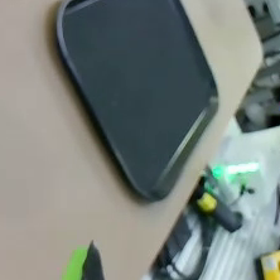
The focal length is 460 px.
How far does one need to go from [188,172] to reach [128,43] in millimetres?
199

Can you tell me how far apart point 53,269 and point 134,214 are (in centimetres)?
14.2

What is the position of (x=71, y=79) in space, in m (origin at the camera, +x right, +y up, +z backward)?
(-0.074, 0.065, -0.491)

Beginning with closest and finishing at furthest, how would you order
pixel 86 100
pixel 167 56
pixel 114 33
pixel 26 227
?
pixel 26 227 < pixel 86 100 < pixel 114 33 < pixel 167 56

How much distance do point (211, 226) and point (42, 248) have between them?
63.9 centimetres

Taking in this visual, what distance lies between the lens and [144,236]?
532mm

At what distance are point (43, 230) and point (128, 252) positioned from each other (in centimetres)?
12.6

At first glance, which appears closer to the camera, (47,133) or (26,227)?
(26,227)

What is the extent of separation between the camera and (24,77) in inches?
17.04

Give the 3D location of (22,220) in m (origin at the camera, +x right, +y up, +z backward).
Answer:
(-0.103, -0.070, -0.390)

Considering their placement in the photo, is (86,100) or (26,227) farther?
(86,100)

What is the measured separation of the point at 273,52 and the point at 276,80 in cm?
20.6

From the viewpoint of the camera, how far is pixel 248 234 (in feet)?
3.736

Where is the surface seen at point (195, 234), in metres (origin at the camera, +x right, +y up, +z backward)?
(0.108, -0.191, -0.920)

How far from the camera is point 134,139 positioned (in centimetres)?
56.0

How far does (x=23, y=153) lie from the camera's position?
0.411 m

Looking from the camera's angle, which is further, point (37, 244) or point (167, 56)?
point (167, 56)

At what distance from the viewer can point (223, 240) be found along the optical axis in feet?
3.347

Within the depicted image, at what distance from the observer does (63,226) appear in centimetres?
43.1

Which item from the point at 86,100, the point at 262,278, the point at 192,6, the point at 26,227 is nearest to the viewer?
the point at 26,227

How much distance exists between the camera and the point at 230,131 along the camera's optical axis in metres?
1.126

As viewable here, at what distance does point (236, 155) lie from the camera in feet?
3.526

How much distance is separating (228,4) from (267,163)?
37.5cm
